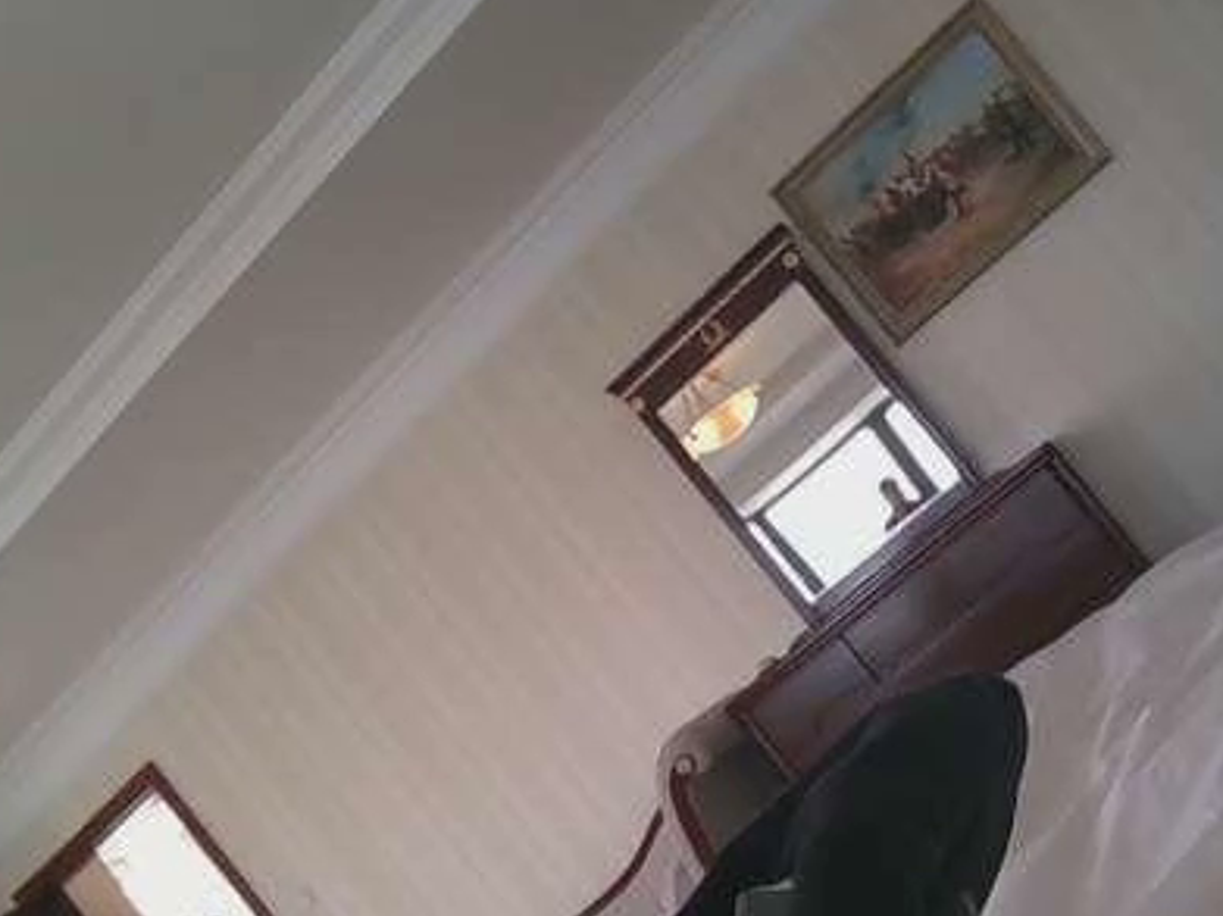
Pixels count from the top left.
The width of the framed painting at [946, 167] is 79 centimetres.
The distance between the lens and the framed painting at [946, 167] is 352 centimetres.
